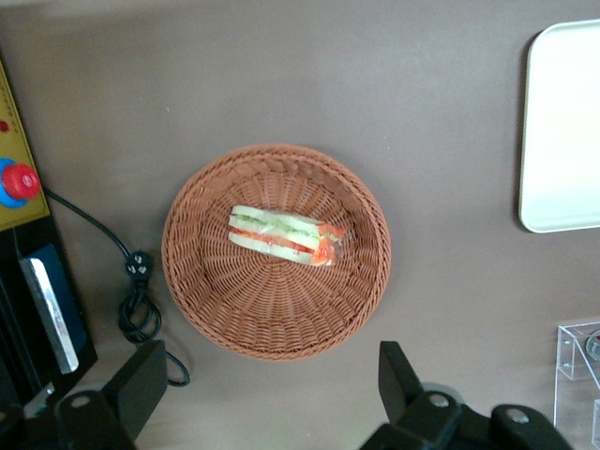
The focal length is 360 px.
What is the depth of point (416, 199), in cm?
50.6
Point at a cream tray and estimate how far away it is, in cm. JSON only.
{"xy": [562, 131], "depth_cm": 48.2}
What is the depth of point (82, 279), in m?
0.53
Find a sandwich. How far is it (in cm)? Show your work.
Position in the image: (284, 234)
Edges: (279, 257), (290, 213)
Apparent size = √((290 − 279)² + (257 − 213)²) = 45 px
Physical size ≈ 5.2 cm
Depth = focal length × physical size ÷ apparent size = 360 × 5.2 ÷ 45 = 41.6 cm
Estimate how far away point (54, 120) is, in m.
0.47
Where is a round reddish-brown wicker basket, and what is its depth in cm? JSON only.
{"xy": [272, 337], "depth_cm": 52.5}
